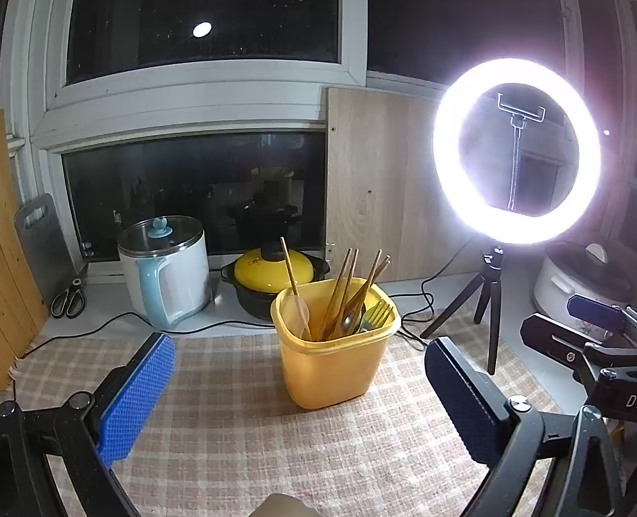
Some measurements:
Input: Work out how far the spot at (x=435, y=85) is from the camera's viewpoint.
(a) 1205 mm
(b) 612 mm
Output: (b) 612 mm
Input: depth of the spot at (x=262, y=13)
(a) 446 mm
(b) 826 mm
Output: (a) 446 mm
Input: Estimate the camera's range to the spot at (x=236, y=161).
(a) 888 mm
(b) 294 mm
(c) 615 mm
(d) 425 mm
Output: (c) 615 mm
